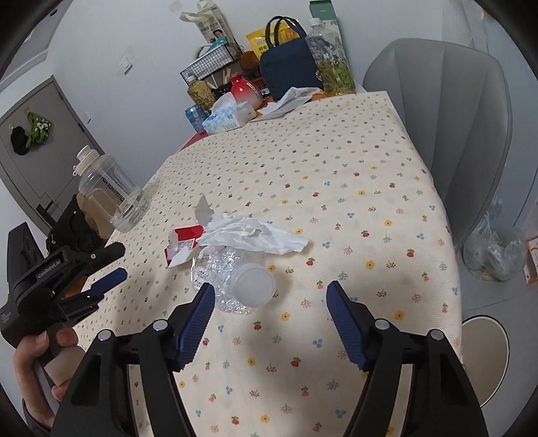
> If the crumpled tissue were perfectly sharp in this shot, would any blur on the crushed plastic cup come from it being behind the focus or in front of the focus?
in front of the focus
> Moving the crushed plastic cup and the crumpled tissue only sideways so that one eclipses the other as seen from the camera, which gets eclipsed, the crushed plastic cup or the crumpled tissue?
the crumpled tissue
